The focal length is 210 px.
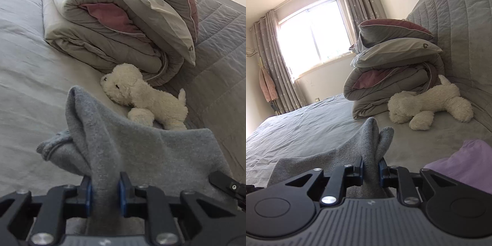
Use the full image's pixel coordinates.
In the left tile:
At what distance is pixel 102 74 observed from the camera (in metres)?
0.690

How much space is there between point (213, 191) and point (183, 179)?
41 millimetres

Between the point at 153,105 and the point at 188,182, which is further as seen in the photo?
the point at 153,105

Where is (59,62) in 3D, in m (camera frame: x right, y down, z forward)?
(-0.167, -0.162, 0.536)

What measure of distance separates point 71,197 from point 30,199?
0.068 feet

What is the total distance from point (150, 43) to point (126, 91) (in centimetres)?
30.2

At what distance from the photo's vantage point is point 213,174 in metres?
0.222

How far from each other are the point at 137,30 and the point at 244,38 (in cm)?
49.7

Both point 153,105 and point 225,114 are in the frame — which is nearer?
point 153,105

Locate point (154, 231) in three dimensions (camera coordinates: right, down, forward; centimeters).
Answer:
(1.1, 3.7, 6.5)

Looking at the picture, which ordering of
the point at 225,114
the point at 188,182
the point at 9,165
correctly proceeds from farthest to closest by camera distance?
the point at 225,114 → the point at 9,165 → the point at 188,182

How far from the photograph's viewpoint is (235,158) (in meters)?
0.606

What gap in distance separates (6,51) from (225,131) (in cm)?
68.1

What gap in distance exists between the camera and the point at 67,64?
0.562m

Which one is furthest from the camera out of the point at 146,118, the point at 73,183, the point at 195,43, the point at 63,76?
the point at 195,43

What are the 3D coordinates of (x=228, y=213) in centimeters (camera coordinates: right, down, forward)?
(4.6, 3.8, 7.7)

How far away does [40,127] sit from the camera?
0.327 metres

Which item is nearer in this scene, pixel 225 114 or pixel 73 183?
pixel 73 183

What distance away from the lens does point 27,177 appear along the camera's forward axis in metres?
0.247

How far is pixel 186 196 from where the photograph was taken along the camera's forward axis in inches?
3.70

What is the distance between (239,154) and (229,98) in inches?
8.37

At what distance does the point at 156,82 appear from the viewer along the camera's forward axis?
0.860 m

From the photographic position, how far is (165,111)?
635 millimetres
